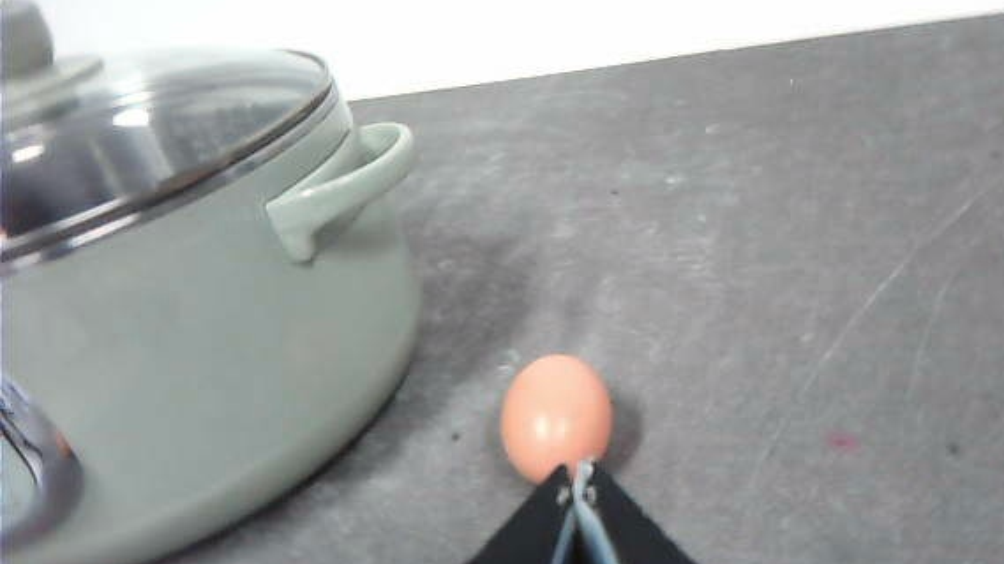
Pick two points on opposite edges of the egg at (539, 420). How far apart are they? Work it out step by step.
Actual size: about 4.3 cm
Endpoints: (502, 435), (607, 393)
Size in pixels = sqrt((607 - 502)^2 + (435 - 393)^2) = 113 px
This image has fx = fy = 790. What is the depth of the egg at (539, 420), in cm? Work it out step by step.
Depth = focal length * actual size / size in pixels = 790 * 4.3 / 113 = 30.1 cm
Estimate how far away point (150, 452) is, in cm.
26.7
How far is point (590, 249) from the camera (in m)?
0.466
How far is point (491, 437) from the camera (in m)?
0.342
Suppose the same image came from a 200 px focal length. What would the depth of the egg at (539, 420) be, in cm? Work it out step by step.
Depth = focal length * actual size / size in pixels = 200 * 4.3 / 113 = 7.6 cm
